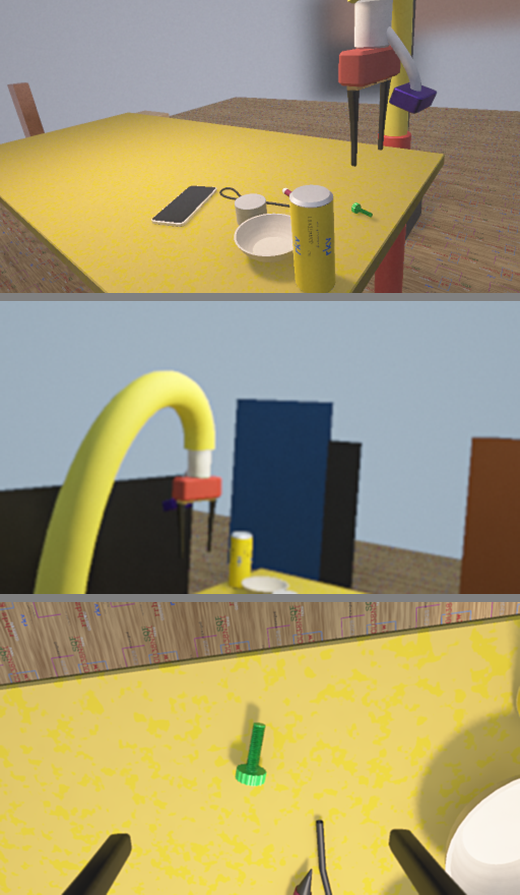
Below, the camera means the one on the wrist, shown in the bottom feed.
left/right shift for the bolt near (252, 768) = left 0.004 m
